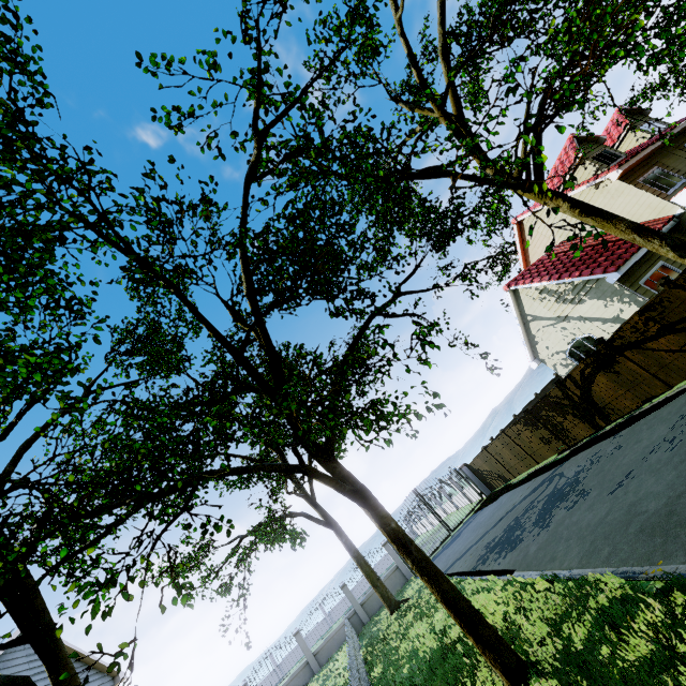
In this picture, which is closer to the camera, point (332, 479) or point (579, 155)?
point (332, 479)

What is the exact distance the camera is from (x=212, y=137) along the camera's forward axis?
774 centimetres

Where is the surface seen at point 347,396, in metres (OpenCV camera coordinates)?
(0.06, 0.61, 3.92)

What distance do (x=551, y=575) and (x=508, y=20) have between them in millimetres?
16356

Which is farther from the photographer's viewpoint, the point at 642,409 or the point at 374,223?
the point at 374,223

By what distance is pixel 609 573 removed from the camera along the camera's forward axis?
515 centimetres

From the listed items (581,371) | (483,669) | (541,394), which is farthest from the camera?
(541,394)

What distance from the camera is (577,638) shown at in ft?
15.3

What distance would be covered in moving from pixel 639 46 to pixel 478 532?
58.8 ft

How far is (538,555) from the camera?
27.7 feet

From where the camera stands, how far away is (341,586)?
20031mm

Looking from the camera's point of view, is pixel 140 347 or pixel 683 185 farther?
pixel 683 185

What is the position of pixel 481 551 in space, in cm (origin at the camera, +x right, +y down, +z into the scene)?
(527, 791, 1302)

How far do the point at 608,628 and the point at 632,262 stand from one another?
13.4m

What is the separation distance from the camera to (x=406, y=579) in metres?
20.4

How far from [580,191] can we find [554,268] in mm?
4646

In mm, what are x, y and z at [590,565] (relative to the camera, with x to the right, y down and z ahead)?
(4530, 4078, 6289)

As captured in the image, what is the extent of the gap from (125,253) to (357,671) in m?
11.6

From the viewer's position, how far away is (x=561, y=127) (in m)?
6.82

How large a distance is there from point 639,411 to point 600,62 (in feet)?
33.5

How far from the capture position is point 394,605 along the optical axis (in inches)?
621

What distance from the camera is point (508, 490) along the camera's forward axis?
18.8 metres

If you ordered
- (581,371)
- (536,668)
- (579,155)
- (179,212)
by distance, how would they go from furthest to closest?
(579,155) > (581,371) > (536,668) > (179,212)
